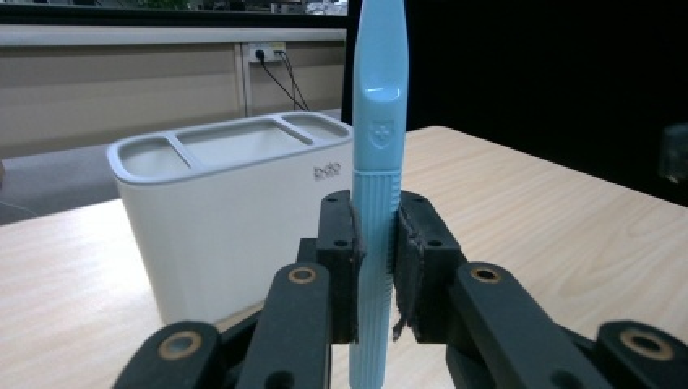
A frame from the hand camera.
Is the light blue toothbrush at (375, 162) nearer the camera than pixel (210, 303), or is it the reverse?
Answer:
light blue toothbrush at (375, 162)
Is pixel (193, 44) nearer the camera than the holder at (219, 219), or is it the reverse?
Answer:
holder at (219, 219)
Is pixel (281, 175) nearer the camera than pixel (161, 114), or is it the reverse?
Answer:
pixel (281, 175)
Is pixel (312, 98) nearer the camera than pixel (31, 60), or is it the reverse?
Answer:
pixel (31, 60)
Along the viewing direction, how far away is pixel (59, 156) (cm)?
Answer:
207.8
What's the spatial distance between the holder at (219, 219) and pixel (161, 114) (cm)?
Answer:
149.1
